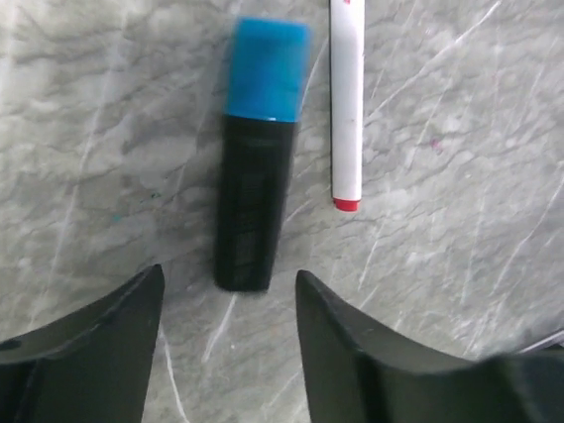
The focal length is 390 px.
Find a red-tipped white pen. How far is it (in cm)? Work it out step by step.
Location: (347, 5)
Opposite edges: (331, 101), (362, 101)
Span in the image = 362 - 331 = 31 px
Actual span ≈ 1.2 cm
Depth = focal length · actual span / span in the image = 390 · 1.2 / 31 = 15.1 cm
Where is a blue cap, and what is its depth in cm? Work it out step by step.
Location: (272, 50)
Opposite edges: (262, 119), (275, 20)
Span in the image = √((275 - 262)² + (119 - 20)²) = 100 px
Actual span ≈ 3.2 cm
Depth = focal length · actual span / span in the image = 390 · 3.2 / 100 = 12.5 cm
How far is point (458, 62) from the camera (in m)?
0.19
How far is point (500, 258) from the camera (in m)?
0.27
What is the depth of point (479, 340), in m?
0.31
